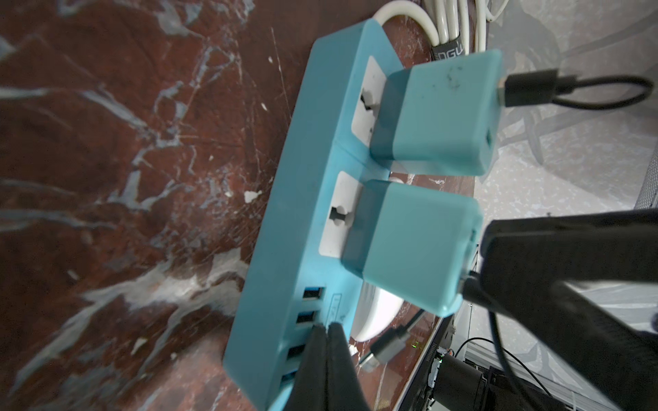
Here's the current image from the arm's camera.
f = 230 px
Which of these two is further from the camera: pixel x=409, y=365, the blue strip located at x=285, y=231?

Between pixel x=409, y=365 and the blue strip located at x=285, y=231, the greater distance from the camera belongs to pixel x=409, y=365.

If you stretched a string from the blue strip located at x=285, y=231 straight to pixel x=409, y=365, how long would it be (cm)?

Pixel x=409, y=365 lies at a distance from the blue strip located at x=285, y=231 of about 29.8cm.

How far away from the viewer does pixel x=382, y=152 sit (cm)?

Relative to the camera, pixel x=382, y=152 sits at a depth of 10.3cm.

